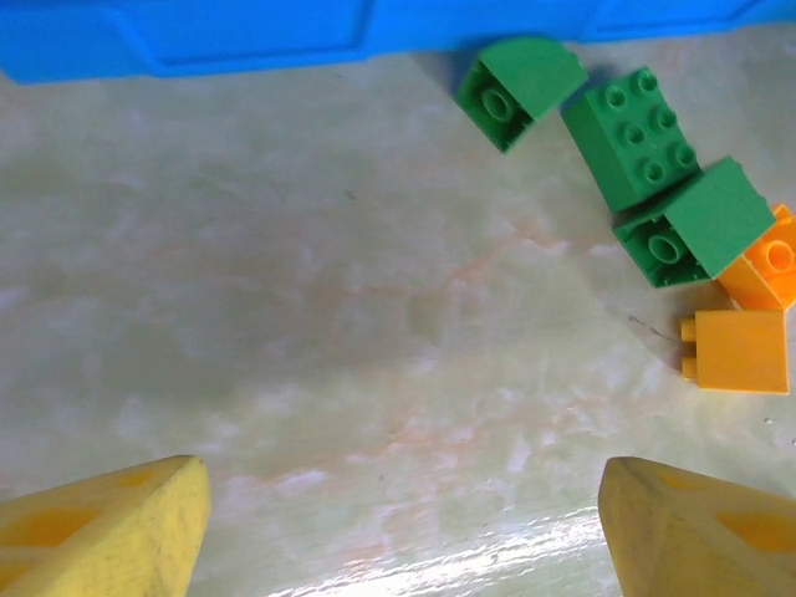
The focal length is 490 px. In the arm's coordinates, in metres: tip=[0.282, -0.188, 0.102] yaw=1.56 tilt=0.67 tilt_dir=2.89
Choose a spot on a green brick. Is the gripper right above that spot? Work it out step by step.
Green brick: at (689, 236)
Going straight down, the gripper lands at: (359, 410)
Offset right in the image: about 0.116 m
Offset up in the image: about 0.064 m
Image right, in the arm's axes = (cos(yaw), sin(yaw)) = (cos(1.56), sin(1.56)) = (0.011, 1.000)
Image up, in the arm's axes = (-sin(yaw), cos(yaw)) = (-1.000, 0.011)
Move = offset right * image right + offset up * image up = 0.116 * (0.011, 1.000) + 0.064 * (-1.000, 0.011) = (-0.063, 0.117) m
Target = tip + move = (0.282, -0.188) + (-0.063, 0.117) = (0.219, -0.071) m
Length of the move = sqrt((-0.063)^2 + 0.117^2) = 0.133 m
Lined up (within 0.02 m)? 0.133 >= 0.02, so no
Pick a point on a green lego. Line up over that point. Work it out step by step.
Green lego: at (520, 77)
Going straight down, the gripper lands at: (359, 410)
Offset right in the image: about 0.051 m
Offset up in the image: about 0.119 m
Image right, in the arm's axes = (cos(yaw), sin(yaw)) = (cos(1.56), sin(1.56)) = (0.011, 1.000)
Image up, in the arm's axes = (-sin(yaw), cos(yaw)) = (-1.000, 0.011)
Move = offset right * image right + offset up * image up = 0.051 * (0.011, 1.000) + 0.119 * (-1.000, 0.011) = (-0.118, 0.052) m
Target = tip + move = (0.282, -0.188) + (-0.118, 0.052) = (0.164, -0.136) m
Length of the move = sqrt((-0.118)^2 + 0.052^2) = 0.129 m
Lined up already (within 0.02 m)? 0.129 >= 0.02, so no
